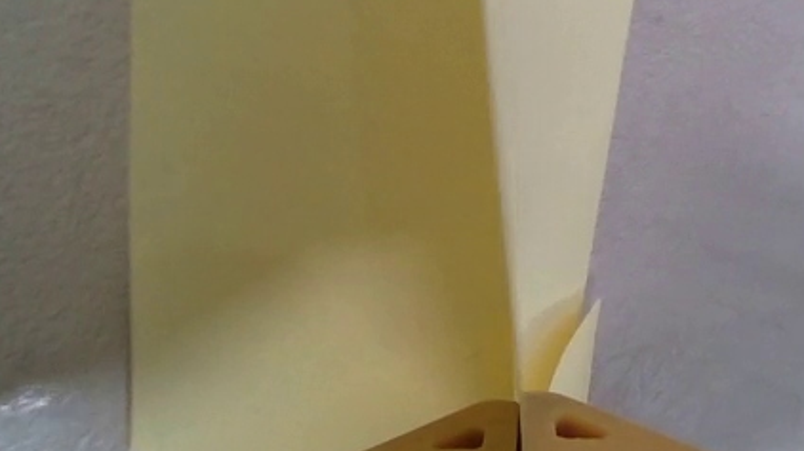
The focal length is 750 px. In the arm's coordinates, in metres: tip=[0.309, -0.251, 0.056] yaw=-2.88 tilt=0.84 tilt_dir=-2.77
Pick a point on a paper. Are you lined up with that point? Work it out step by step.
Paper: at (345, 86)
Where the gripper would land if it went straight down: (333, 312)
Gap right in the picture ≈ 0.006 m
Gap up in the picture ≈ 0.037 m
Picture right, in the arm's axes = (cos(yaw), sin(yaw)) = (cos(-2.88), sin(-2.88)) = (-0.966, -0.259)
Picture up, in the arm's axes = (-sin(yaw), cos(yaw)) = (0.259, -0.966)
Move = gap right × picture right + gap up × picture up = 0.006 × (-0.966, -0.259) + 0.037 × (0.259, -0.966) = (0.004, -0.037) m
Goal = tip + move = (0.309, -0.251) + (0.004, -0.037) = (0.313, -0.288) m
Distance to move = √(0.004² + (-0.037)²) = 0.037 m
Lined up (within 0.02 m)? 0.037 ≥ 0.02, so no
